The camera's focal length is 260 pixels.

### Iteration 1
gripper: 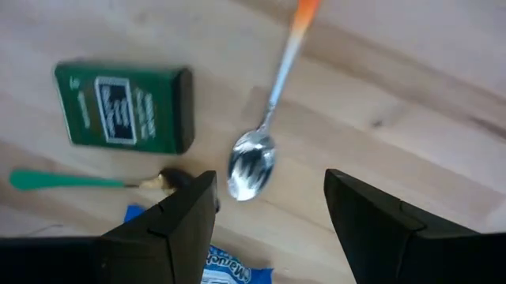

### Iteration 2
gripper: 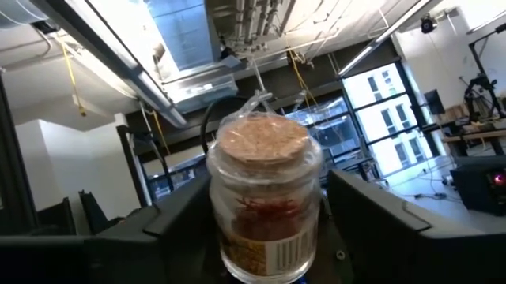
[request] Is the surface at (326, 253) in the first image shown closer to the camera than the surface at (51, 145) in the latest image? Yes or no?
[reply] Yes.
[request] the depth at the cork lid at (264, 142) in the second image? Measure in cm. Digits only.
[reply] 8.7
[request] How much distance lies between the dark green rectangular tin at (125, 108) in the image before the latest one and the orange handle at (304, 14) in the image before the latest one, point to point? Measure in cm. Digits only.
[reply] 12.9
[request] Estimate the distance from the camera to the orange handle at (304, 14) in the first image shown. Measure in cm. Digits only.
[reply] 16.1
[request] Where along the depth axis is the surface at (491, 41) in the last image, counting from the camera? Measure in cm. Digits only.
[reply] 348.3
